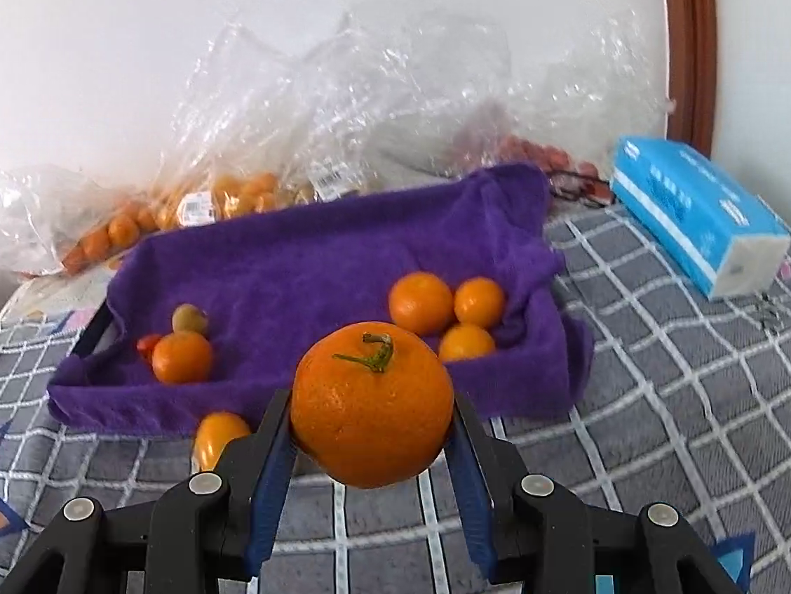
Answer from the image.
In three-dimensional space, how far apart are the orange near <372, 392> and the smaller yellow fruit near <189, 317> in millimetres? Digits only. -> 232
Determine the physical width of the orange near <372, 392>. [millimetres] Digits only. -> 41
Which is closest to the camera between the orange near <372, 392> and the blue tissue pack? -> orange
